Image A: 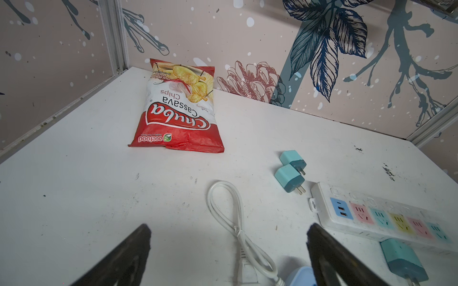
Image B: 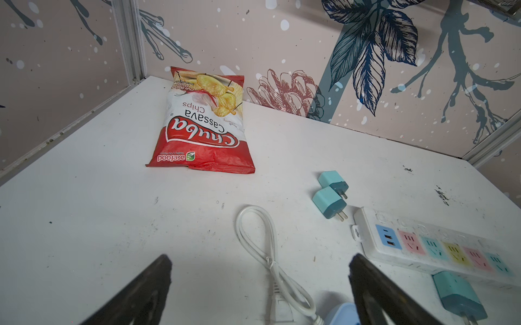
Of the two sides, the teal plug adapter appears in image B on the right.
